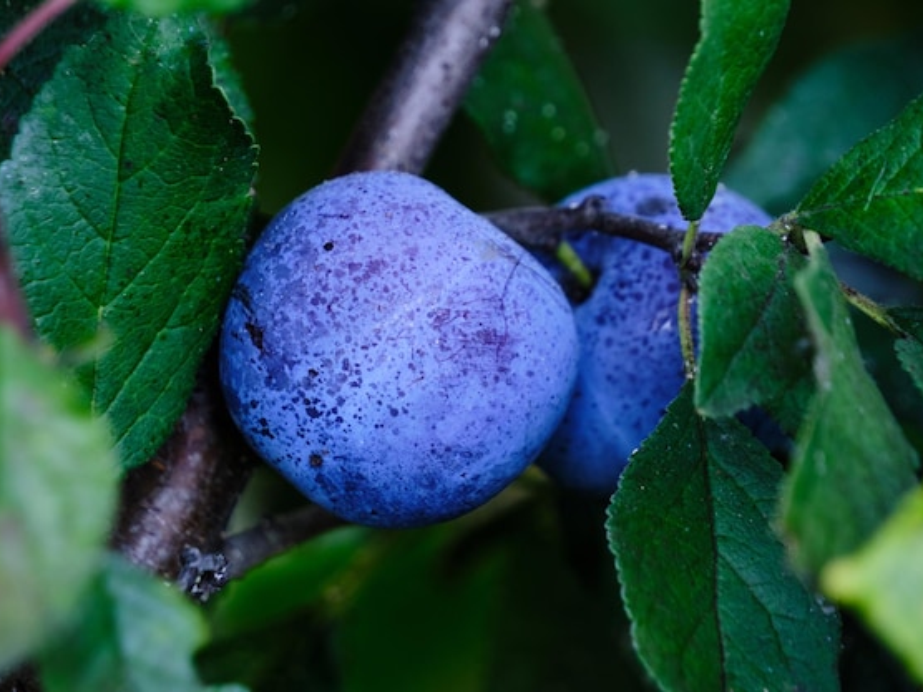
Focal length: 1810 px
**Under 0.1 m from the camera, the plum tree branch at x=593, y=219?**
No

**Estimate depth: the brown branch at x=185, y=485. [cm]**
18.9 cm

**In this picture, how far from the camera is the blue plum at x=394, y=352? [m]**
0.174 m

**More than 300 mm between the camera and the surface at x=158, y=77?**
No

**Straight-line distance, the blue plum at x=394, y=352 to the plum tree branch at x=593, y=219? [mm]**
34 mm

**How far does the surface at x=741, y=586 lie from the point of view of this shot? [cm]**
16.9 cm

